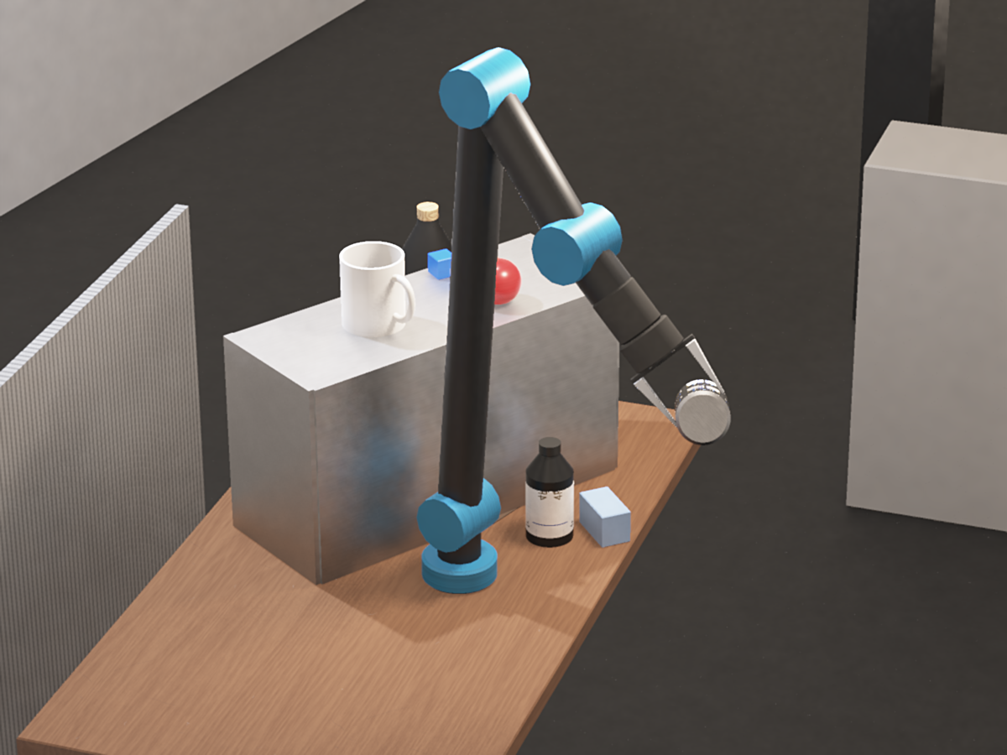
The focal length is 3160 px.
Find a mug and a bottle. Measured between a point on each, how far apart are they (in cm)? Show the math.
Mug: pixel (374, 289), depth ≈ 414.5 cm
Bottle: pixel (549, 497), depth ≈ 422.7 cm
Offset across the image ≈ 35.9 cm
Depth offset = 422.7 - 414.5 = 8.2 cm
Straight-line distance = √(offset across the image² + depth offset²) = √(35.9² + 8.2²) = 36.8 cm
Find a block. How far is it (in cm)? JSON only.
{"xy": [604, 517], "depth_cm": 424.1}
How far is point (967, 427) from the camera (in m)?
6.078
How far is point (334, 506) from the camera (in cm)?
414.0
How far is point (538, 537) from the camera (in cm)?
426.0
